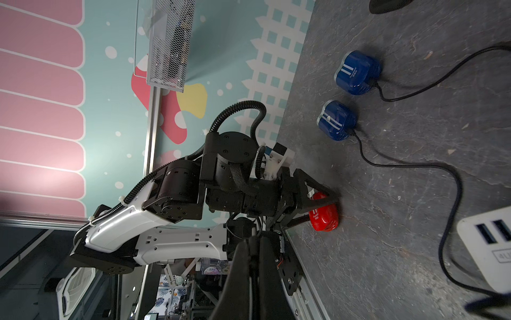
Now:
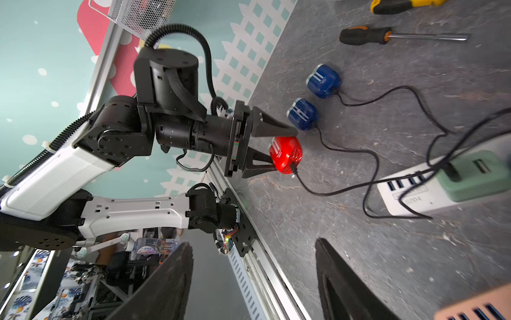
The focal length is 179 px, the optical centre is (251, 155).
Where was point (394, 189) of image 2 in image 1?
[493, 241]
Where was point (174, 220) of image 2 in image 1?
[212, 253]
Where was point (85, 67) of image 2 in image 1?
[141, 121]
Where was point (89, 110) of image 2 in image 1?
[150, 156]
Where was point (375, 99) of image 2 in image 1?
[438, 81]
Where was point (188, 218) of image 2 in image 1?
[225, 252]
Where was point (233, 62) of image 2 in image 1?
[261, 77]
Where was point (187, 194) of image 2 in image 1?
[225, 225]
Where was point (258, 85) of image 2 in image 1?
[290, 93]
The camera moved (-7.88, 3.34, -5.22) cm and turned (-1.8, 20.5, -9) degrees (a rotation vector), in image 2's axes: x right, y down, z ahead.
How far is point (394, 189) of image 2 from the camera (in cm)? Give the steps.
Same point in image 1: (493, 241)
Lens distortion: small
With the camera's turn undone = (493, 241) rotated by (1.8, -20.5, 9) degrees = (356, 233)
Shift in y = 233 - 189 = 44 px
Pixels from centre = 233 - 155 = 78 px
Depth = (focal length × move down - pixels from centre × move ahead) / shift = (179 × 3.34 - 78 × (-5.22)) / 44 = (597.86 - (-407.16)) / 44 = 1005.02 / 44 = 22.8 cm
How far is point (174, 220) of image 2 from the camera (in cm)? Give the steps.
Same point in image 1: (212, 253)
Lens distortion: small, but non-square pixels can throw off triangulation
Depth by eye ≈ 39.2 cm
